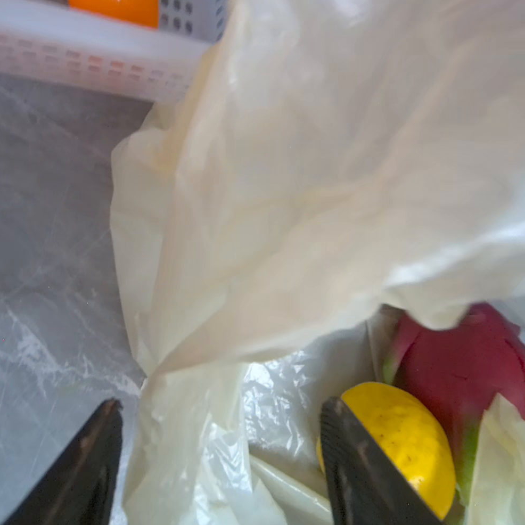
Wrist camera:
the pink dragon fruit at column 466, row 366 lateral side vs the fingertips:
Right.
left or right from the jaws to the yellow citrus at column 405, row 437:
Right.
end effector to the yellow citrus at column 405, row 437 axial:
7 cm.
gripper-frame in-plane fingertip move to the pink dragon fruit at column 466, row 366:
Right 16 cm / down 10 cm.
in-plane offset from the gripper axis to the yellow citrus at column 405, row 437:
Right 11 cm / down 12 cm.
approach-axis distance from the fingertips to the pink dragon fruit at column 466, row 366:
11 cm.
